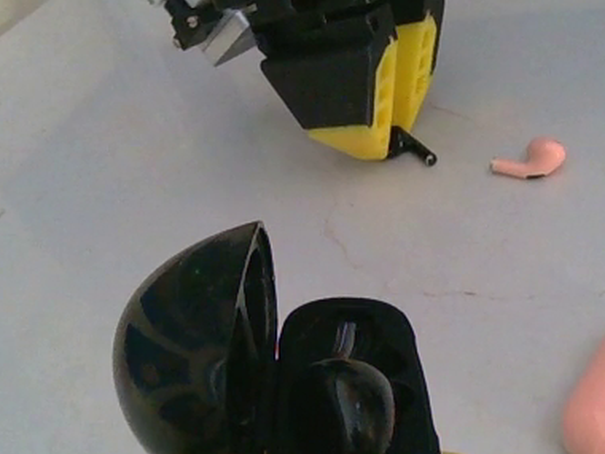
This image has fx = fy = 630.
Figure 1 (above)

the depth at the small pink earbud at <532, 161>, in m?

Maybe 0.274 meters.

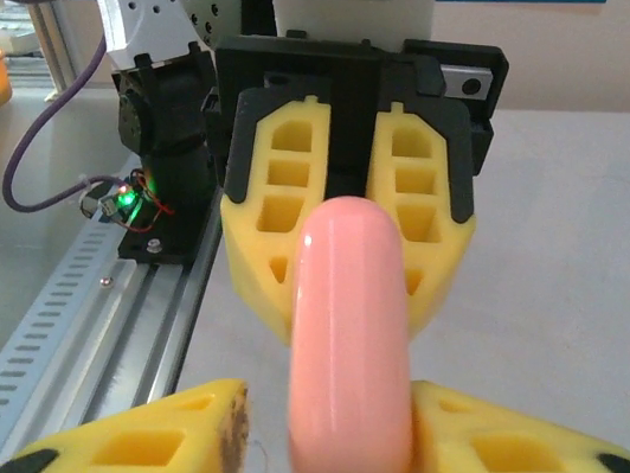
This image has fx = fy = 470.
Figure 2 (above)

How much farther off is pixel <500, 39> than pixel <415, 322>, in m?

About 0.569 meters.

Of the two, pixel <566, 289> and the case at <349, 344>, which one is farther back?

My answer is pixel <566, 289>.

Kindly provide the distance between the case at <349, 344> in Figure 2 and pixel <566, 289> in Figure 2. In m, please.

I get 0.371 meters.

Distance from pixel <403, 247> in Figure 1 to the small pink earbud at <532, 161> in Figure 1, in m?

That's roughly 0.071 meters.

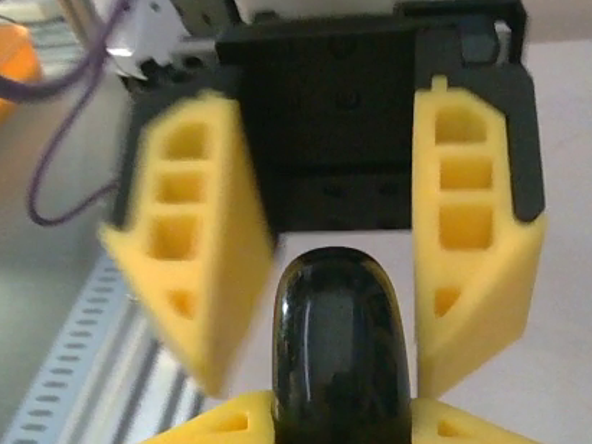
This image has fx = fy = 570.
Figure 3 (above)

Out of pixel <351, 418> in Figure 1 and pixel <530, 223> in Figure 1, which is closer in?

Pixel <351, 418> in Figure 1 sits closer.

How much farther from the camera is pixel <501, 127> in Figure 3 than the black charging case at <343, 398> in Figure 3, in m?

About 0.041 meters further away.

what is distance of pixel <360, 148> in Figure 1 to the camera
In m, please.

Roughly 0.293 meters from the viewpoint.

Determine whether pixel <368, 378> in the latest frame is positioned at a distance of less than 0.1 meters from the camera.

yes

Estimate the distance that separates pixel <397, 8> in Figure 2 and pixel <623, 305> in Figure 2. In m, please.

Around 0.342 meters, point to point.

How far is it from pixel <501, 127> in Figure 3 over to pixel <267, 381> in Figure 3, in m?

Roughly 0.303 meters.

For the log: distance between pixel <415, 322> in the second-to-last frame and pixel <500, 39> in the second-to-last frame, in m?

Roughly 0.692 meters in a straight line.

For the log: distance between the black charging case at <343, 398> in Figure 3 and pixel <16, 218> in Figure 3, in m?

Somewhere around 0.573 meters.

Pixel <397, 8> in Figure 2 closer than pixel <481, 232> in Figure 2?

yes

